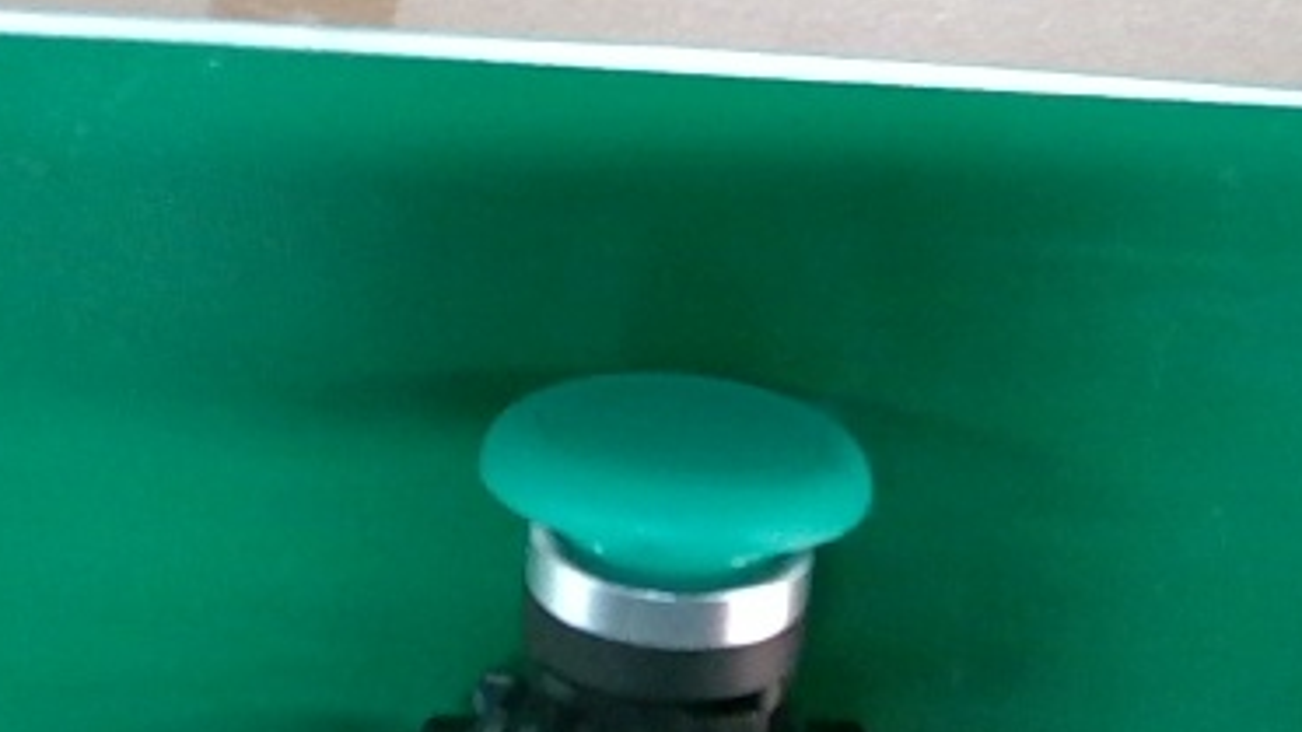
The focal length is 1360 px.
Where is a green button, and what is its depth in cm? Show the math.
Pixel: (680, 481)
Endpoints: (485, 457), (867, 505)
Apparent size = sqrt((867 - 485)**2 + (505 - 457)**2) = 385 px
Real size ~ 3.8 cm
Distance = focal length * real size / apparent size = 1360 * 3.8 / 385 = 13.4 cm
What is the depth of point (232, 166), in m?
0.148
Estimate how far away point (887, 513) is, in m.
0.151
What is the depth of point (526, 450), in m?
0.135
